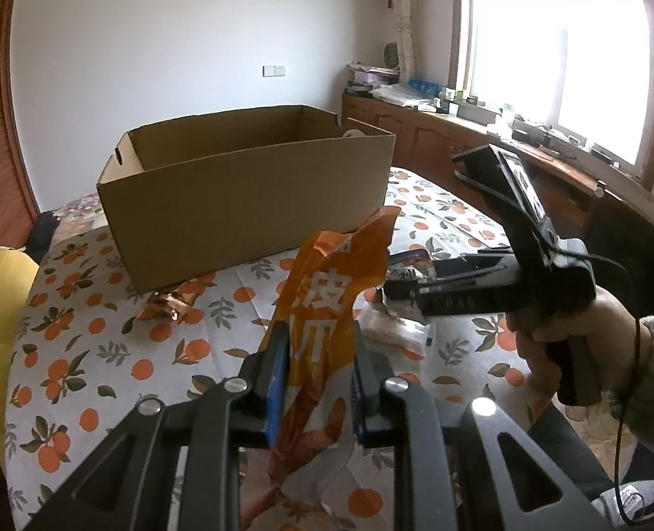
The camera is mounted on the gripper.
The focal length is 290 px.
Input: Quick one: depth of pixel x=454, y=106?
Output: approx. 152.5 cm
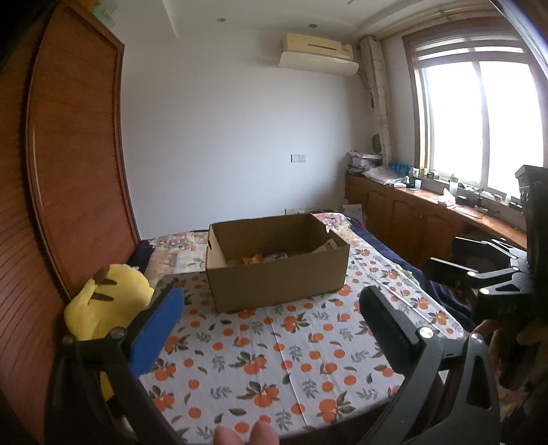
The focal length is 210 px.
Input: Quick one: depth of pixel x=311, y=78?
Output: approx. 185.1 cm
